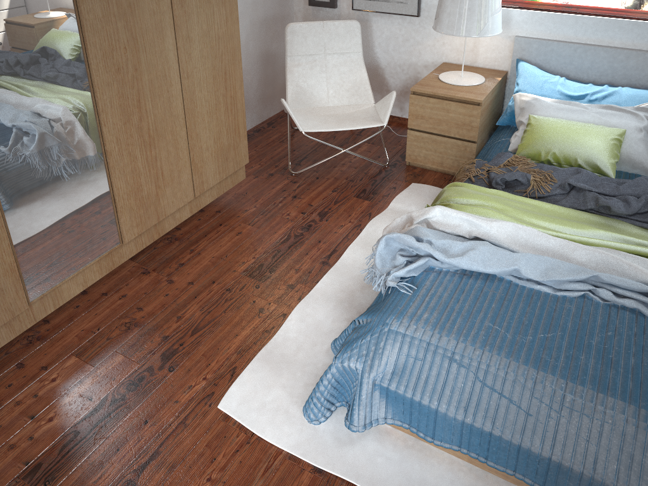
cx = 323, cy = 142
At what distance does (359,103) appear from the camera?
11.9 feet

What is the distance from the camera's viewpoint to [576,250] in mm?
2045

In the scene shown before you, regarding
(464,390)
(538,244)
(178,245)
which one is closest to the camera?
(464,390)

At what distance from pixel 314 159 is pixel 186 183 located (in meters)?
1.12

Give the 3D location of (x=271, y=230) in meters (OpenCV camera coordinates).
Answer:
(-0.27, 0.45, 2.83)

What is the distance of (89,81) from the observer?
203 centimetres

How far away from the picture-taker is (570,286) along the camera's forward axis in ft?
6.29

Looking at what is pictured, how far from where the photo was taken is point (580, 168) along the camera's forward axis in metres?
2.52

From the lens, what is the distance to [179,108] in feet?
8.08

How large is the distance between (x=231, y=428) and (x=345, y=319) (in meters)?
0.60

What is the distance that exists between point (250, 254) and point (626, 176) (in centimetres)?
187

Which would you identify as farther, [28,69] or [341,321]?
[341,321]

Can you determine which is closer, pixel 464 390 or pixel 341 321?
pixel 464 390

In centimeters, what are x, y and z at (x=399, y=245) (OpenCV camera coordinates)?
(29, 39, 211)

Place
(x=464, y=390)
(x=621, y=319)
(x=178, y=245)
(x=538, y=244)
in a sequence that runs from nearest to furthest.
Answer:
(x=464, y=390) → (x=621, y=319) → (x=538, y=244) → (x=178, y=245)

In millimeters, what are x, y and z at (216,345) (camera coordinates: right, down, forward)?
(-415, 781, 2124)

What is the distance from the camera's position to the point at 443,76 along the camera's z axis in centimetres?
342

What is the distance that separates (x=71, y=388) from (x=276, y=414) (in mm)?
747

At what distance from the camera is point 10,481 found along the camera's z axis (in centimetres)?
164

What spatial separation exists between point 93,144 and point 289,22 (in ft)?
7.72

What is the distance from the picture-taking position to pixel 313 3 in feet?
13.3

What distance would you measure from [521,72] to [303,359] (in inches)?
85.9

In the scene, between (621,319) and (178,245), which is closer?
(621,319)
